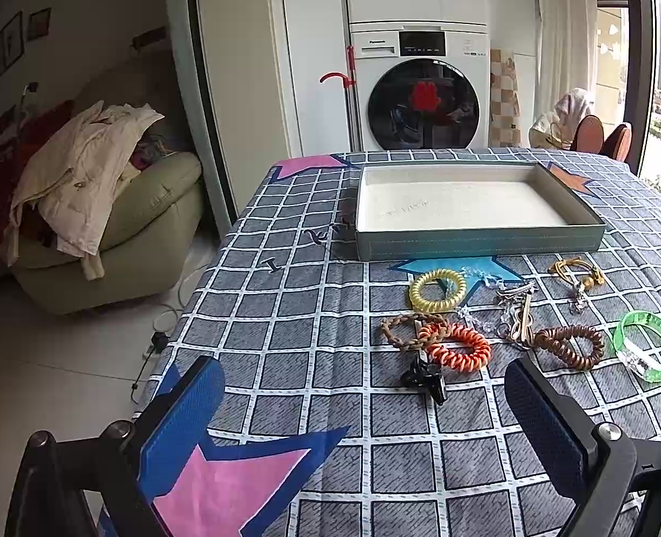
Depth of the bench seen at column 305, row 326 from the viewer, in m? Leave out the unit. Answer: 0.286
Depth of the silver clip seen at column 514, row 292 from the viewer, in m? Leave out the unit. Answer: 0.262
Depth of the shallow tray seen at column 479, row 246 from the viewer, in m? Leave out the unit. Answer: 0.319
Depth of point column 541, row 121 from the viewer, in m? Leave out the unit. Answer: 0.960
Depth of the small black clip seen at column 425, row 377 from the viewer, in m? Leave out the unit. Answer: 0.207
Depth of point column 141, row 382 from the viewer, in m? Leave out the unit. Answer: 0.925
